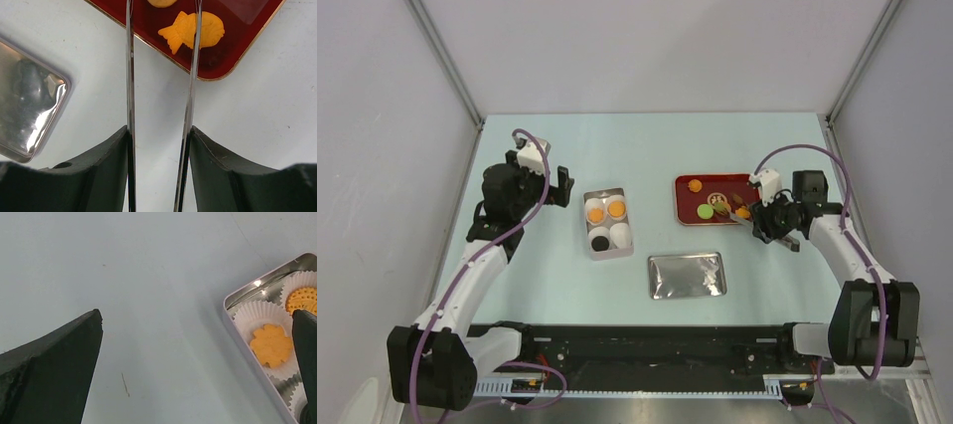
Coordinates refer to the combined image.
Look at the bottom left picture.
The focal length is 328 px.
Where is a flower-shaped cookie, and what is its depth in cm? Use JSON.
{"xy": [272, 345], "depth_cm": 33.4}
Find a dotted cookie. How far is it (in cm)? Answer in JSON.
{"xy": [308, 302], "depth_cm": 35.1}
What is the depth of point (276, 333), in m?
0.339
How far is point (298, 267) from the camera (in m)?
0.351
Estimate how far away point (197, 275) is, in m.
0.387
